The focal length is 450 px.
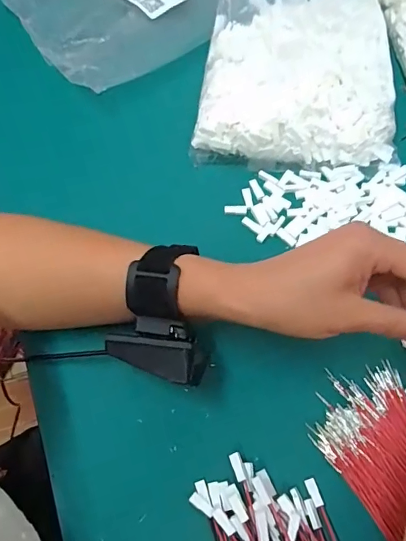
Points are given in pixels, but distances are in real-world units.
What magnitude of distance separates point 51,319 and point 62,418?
84 mm

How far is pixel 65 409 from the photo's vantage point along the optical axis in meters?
0.35

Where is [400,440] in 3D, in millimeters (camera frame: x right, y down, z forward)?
(143, 123, 297)

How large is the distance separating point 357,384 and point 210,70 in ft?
0.97

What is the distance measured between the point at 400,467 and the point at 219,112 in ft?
1.03

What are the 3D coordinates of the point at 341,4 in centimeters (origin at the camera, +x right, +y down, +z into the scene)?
(13.8, -25.2, 45.2)

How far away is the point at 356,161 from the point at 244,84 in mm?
117

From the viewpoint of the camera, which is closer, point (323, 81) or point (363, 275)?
point (363, 275)

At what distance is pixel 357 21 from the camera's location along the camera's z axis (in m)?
0.43

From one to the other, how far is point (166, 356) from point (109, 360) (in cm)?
7.3

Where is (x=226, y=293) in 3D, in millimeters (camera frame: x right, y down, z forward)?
(16, 17, 275)

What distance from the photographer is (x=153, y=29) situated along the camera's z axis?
18.74 inches

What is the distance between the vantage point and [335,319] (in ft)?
0.84

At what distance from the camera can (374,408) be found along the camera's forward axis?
12.25 inches

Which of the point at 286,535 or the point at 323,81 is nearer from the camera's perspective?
the point at 286,535

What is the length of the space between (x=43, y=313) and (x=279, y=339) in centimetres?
17.8

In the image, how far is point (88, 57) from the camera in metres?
0.45

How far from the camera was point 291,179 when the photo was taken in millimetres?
405

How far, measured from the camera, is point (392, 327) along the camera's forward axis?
0.834 ft

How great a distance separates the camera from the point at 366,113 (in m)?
0.40
